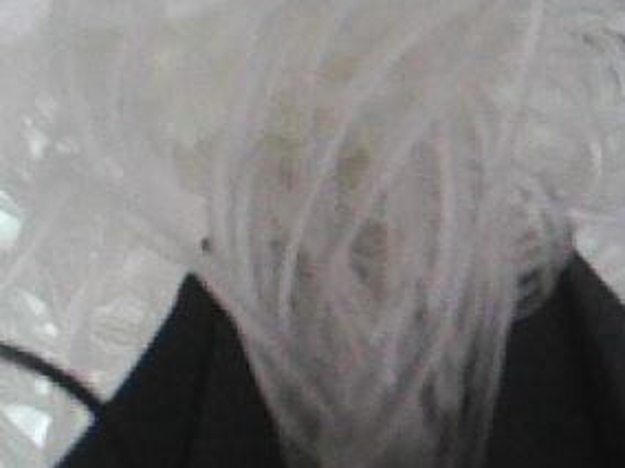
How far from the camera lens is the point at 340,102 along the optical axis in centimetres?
11.5

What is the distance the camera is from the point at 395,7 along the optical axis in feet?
0.50

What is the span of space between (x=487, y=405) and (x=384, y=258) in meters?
0.02

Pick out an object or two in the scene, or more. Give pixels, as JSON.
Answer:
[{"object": "strands", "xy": [434, 168]}]

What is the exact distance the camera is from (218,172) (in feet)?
0.37

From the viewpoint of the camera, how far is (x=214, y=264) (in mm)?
105

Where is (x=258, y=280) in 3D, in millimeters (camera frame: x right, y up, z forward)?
(-5, -4, 105)

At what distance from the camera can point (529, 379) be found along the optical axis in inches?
3.72

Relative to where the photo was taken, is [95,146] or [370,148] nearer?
[370,148]

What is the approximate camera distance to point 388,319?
0.329 feet

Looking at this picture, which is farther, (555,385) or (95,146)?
(95,146)

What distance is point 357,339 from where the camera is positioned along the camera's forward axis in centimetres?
9.9

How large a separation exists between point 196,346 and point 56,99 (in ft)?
0.50

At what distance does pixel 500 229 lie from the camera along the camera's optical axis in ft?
0.35

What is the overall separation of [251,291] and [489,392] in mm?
24

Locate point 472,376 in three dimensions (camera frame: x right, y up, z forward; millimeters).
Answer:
(14, -13, 99)

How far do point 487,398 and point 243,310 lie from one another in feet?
0.07
